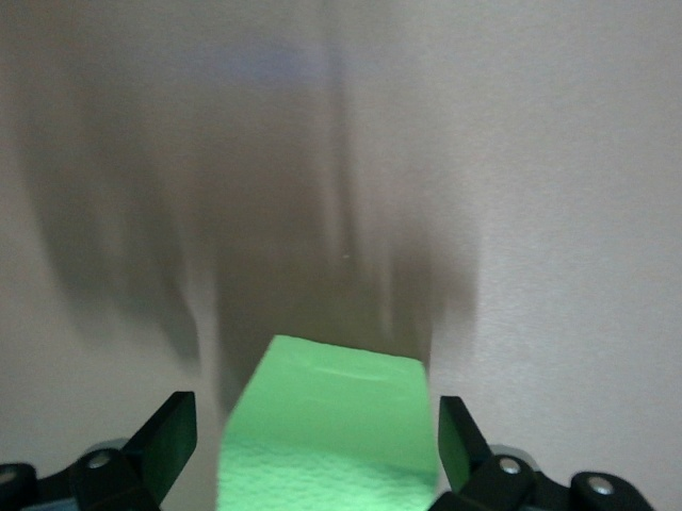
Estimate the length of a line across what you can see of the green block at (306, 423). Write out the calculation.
Real span: about 6.0 cm
Endpoints: (228, 423), (432, 423)
Span in the image = 432 - 228 = 204 px
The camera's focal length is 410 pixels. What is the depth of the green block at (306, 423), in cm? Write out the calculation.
Distance from the camera = focal length * real span / span in the image = 410 * 6.0 / 204 = 12.1 cm
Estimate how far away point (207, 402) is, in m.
0.174
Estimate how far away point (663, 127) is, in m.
0.135
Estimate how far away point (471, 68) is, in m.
0.134
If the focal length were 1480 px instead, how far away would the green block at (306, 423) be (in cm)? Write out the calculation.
Distance from the camera = focal length * real span / span in the image = 1480 * 6.0 / 204 = 43.5 cm
